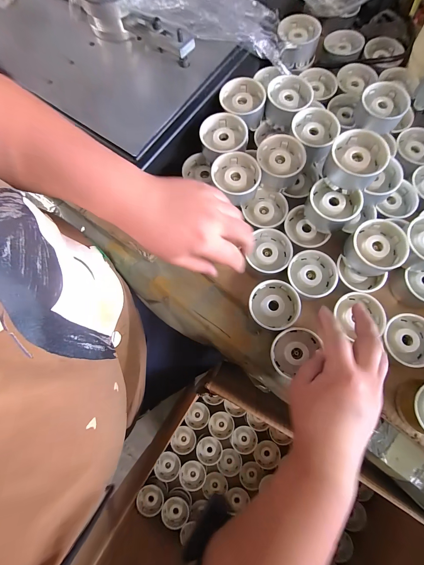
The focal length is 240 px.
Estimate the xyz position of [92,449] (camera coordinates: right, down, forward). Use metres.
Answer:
(-0.097, 0.137, 0.185)

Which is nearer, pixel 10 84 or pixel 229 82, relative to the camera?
pixel 10 84

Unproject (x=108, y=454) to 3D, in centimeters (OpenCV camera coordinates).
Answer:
(-9.1, 15.4, 20.0)

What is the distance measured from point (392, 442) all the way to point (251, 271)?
0.296 meters

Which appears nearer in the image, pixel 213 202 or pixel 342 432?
pixel 342 432

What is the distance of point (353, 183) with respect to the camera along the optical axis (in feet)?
0.994

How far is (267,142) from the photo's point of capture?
34.7cm

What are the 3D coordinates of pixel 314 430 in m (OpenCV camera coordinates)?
(0.094, 0.135, 0.199)

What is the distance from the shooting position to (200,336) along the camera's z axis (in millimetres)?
371

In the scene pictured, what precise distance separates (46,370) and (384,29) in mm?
705

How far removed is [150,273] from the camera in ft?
1.204

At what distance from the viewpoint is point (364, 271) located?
0.310m

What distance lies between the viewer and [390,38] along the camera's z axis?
17.29 inches

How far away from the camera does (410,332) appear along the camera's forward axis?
297mm

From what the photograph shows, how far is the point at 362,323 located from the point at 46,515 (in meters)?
0.301

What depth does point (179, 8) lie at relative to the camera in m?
0.351

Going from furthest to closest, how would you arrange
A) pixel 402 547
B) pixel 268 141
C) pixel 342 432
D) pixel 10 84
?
pixel 402 547 → pixel 268 141 → pixel 10 84 → pixel 342 432

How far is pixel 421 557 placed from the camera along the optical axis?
0.454m

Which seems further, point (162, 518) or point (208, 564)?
point (162, 518)

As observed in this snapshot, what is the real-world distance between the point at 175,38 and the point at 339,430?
49.9 centimetres

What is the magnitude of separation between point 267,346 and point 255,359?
0.085 feet

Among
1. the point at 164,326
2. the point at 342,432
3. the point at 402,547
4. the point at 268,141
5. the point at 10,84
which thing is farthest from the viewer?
the point at 402,547

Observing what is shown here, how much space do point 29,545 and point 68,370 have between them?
10.3cm
